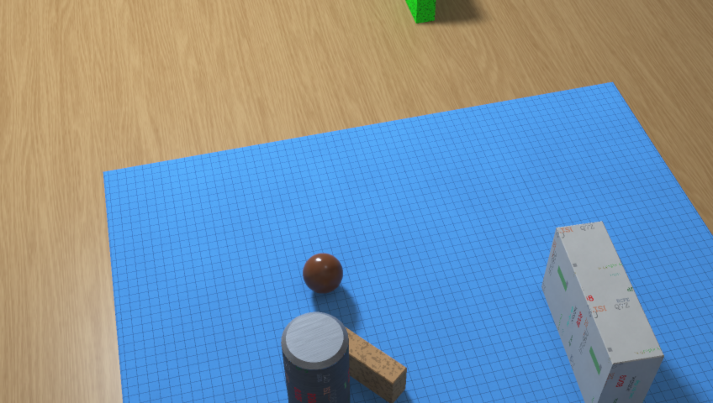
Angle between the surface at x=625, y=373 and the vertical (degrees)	0
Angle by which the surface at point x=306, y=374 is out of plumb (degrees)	0
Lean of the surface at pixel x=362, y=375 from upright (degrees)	0
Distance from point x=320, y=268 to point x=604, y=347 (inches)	10.8
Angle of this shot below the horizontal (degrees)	49
